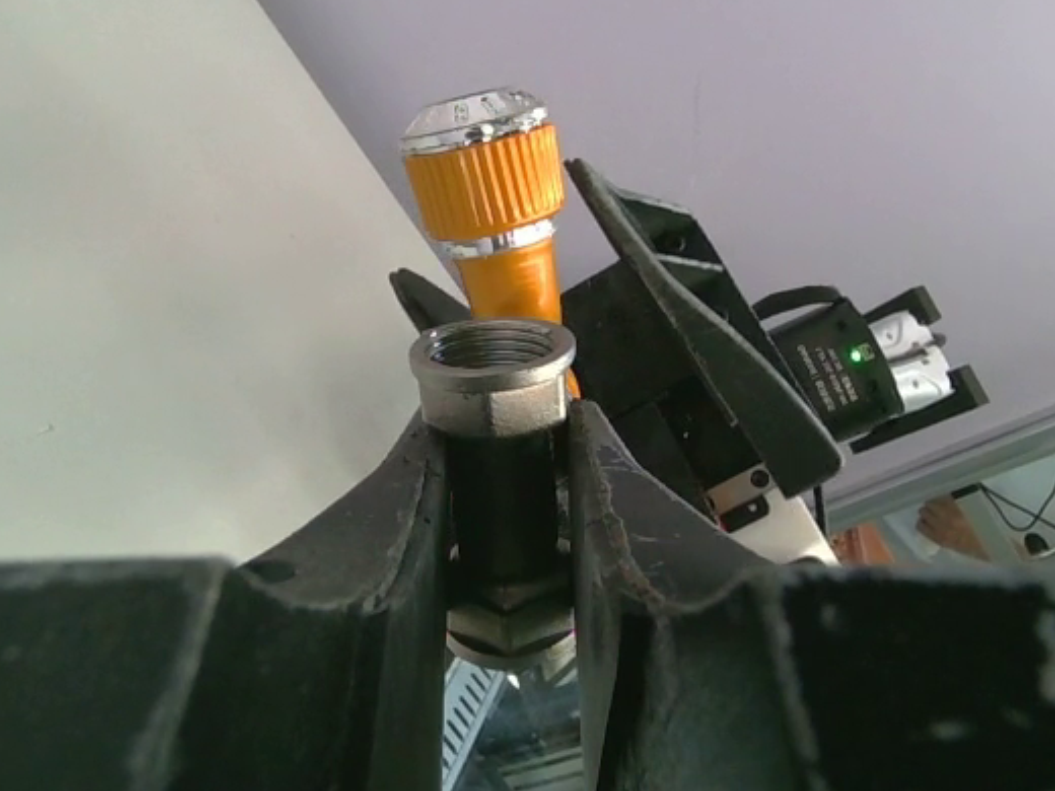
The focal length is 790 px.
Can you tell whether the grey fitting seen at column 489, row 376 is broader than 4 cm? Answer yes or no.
no
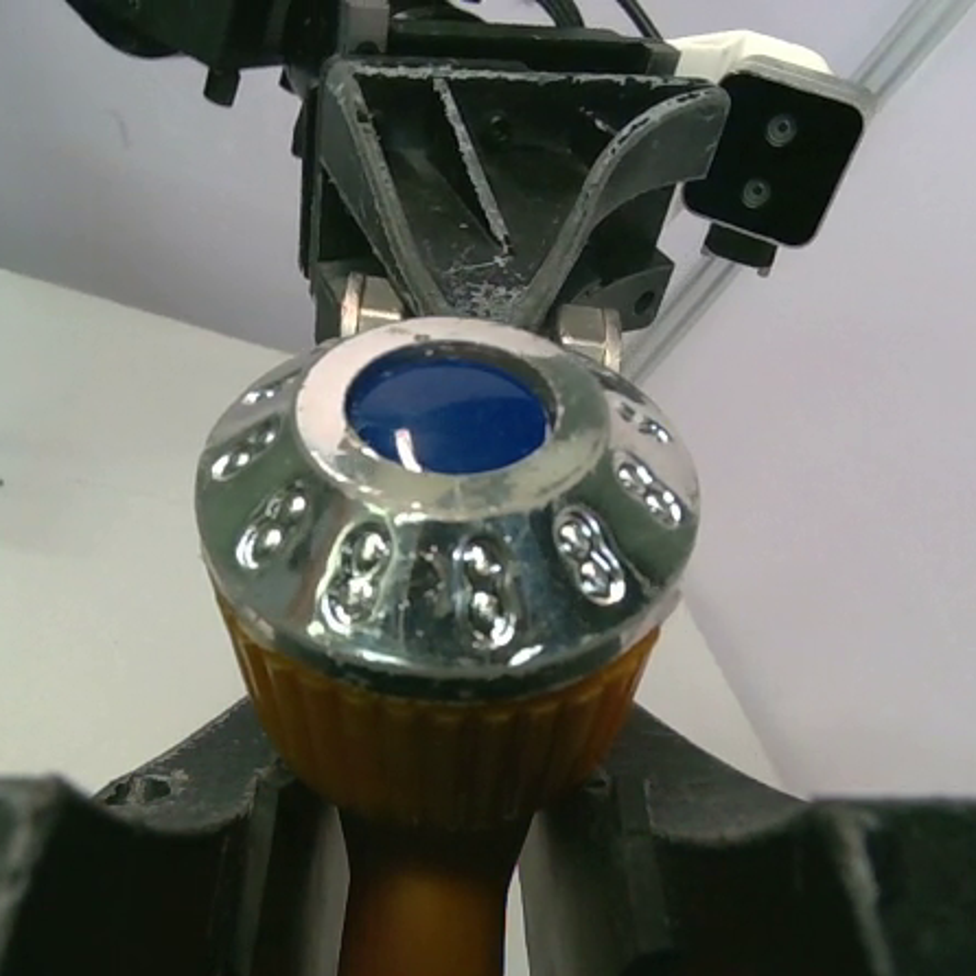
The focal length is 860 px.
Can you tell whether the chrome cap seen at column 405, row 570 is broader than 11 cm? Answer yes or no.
no
